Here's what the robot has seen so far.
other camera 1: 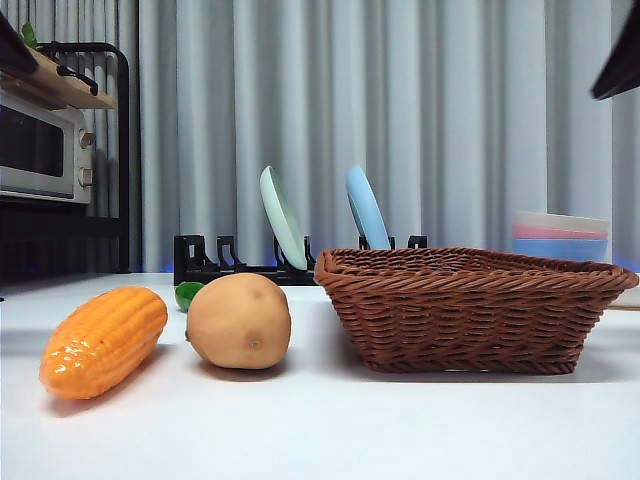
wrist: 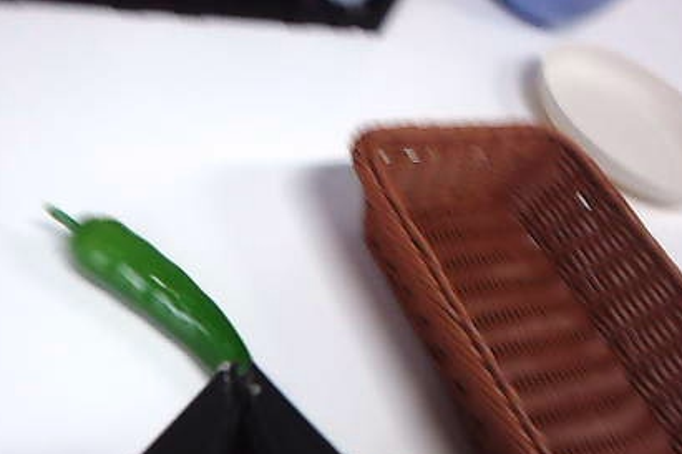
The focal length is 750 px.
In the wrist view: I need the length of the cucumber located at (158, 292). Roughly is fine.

0.13 m

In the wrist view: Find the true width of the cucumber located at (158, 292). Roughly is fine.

0.03 m

